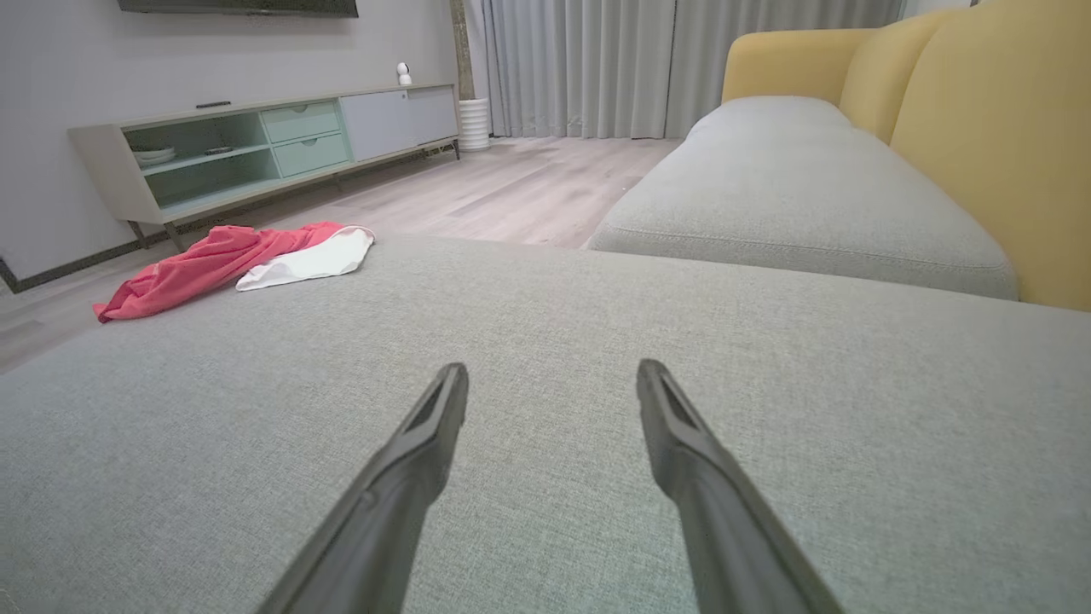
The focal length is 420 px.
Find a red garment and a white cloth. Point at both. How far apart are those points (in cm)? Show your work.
Red garment: pixel (236, 248), depth ~ 43.8 cm
White cloth: pixel (331, 258), depth ~ 45.0 cm
Gap across the image ~ 9.7 cm
Depth gap = 45.0 - 43.8 = 1.2 cm
Distance = sqrt(gap across the image**2 + depth gap**2) = sqrt(9.7**2 + 1.2**2) = 9.8 cm
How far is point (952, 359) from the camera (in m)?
0.252
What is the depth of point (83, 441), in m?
0.260
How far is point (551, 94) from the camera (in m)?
3.756
